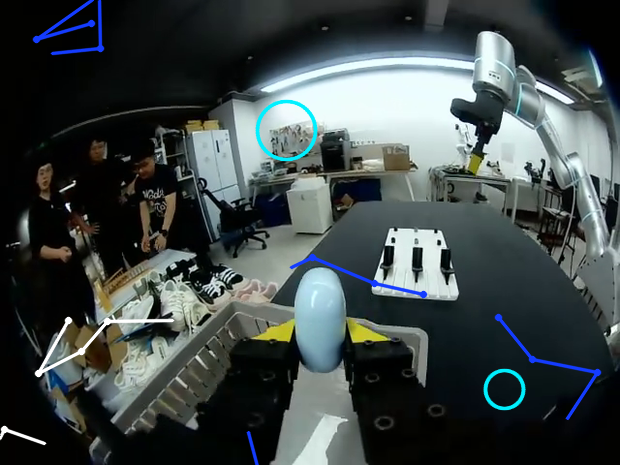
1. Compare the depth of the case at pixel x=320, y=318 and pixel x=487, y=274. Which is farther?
pixel x=487, y=274
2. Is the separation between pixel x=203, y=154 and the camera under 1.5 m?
No.
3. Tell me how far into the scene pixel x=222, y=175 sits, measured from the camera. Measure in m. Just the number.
3.046
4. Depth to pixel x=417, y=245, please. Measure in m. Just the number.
0.471
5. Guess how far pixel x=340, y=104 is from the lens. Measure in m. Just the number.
2.852
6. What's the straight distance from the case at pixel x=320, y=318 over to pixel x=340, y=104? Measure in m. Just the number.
3.666
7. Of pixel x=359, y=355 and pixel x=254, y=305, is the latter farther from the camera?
Yes.
